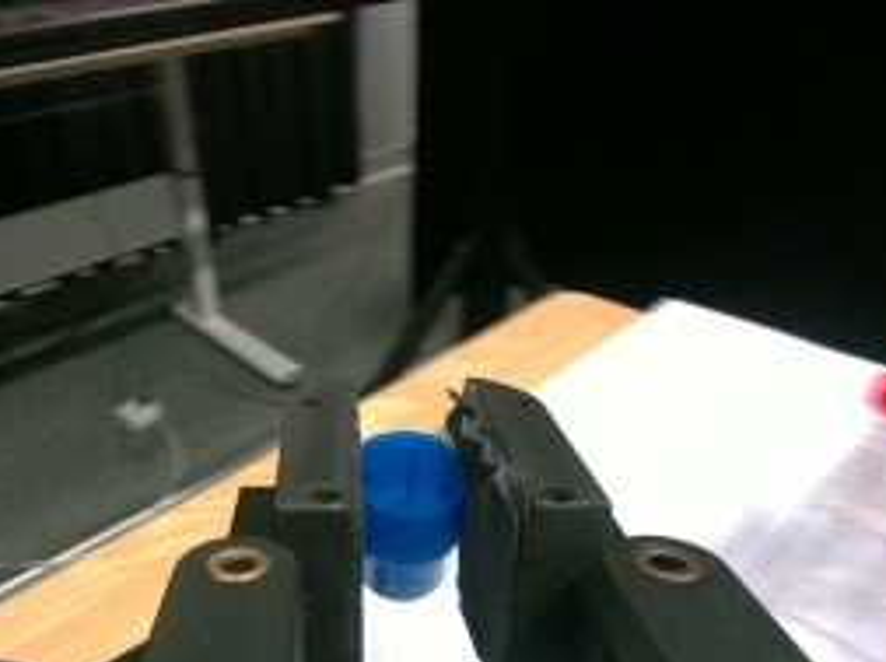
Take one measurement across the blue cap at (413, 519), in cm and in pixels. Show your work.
Real size ≈ 2.0 cm
Edge pixels: (413, 432), (413, 597)
Size in pixels = 597 − 432 = 165 px
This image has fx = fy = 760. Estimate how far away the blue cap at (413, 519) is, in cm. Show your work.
Distance from the camera = focal length × real size ÷ size in pixels = 760 × 2.0 ÷ 165 = 9.2 cm
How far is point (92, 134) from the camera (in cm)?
183.9
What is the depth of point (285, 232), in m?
2.390
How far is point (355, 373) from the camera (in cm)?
169.4
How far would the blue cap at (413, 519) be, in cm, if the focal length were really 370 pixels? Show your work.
Distance from the camera = focal length × real size ÷ size in pixels = 370 × 2.0 ÷ 165 = 4.5 cm
